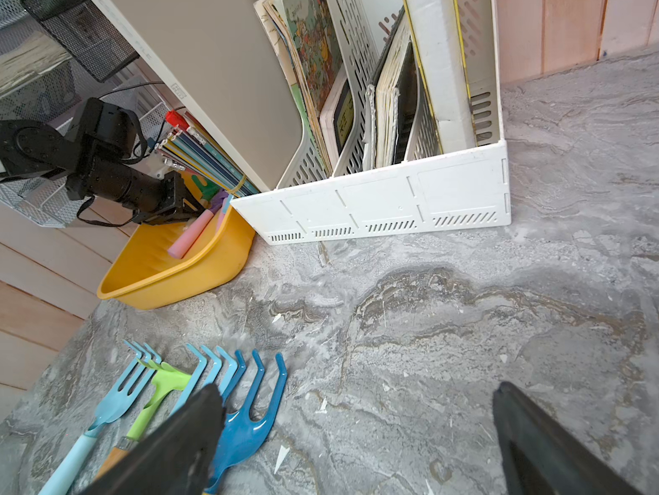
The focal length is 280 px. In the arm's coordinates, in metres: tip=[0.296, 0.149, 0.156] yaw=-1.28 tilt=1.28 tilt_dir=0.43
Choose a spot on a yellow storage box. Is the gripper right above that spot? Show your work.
Yellow storage box: pixel (170, 283)
Spot straight below the gripper: (455, 472)
Error right in the picture ~ -0.334 m
Error up in the picture ~ 0.204 m
Picture right, in the arm's axes = (cos(yaw), sin(yaw)) = (cos(-1.28), sin(-1.28)) = (0.287, -0.958)
Picture up, in the arm's axes = (-sin(yaw), cos(yaw)) = (0.958, 0.287)
Move = error right * picture right + error up * picture up = -0.334 * (0.287, -0.958) + 0.204 * (0.958, 0.287) = (0.100, 0.379) m
Target = tip + move = (0.296, 0.149) + (0.100, 0.379) = (0.396, 0.528) m
Length of the move = sqrt(0.100**2 + 0.379**2) = 0.392 m
Lined up (within 0.02 m)? 0.392 >= 0.02, so no
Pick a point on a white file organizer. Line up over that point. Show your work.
White file organizer: pixel (448, 192)
Spot straight below the gripper: (455, 472)
Error right in the picture ~ 0.050 m (as if seen from straight overhead; perspective puts the point's pixel left of the landing spot)
Error up in the picture ~ 0.191 m
Picture right, in the arm's axes = (cos(yaw), sin(yaw)) = (cos(-1.28), sin(-1.28)) = (0.287, -0.958)
Picture up, in the arm's axes = (-sin(yaw), cos(yaw)) = (0.958, 0.287)
Move = error right * picture right + error up * picture up = 0.050 * (0.287, -0.958) + 0.191 * (0.958, 0.287) = (0.197, 0.007) m
Target = tip + move = (0.296, 0.149) + (0.197, 0.007) = (0.493, 0.156) m
Length of the move = sqrt(0.197**2 + 0.007**2) = 0.197 m
Lined up to begin with (within 0.02 m)? 0.197 >= 0.02, so no
